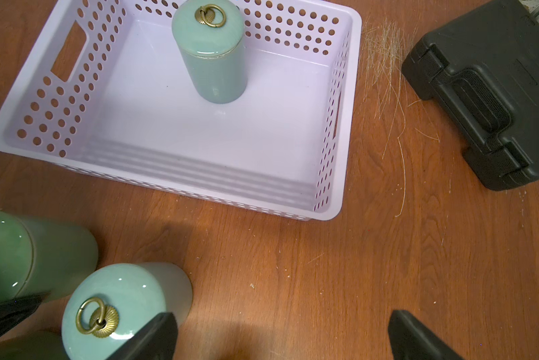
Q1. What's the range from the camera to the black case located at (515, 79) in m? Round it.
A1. 0.30 metres.

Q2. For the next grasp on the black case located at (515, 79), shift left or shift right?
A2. Right.

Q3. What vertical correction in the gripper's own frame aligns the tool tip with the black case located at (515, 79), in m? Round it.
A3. 0.08 metres up.

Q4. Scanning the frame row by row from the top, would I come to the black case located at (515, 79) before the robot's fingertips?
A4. Yes.

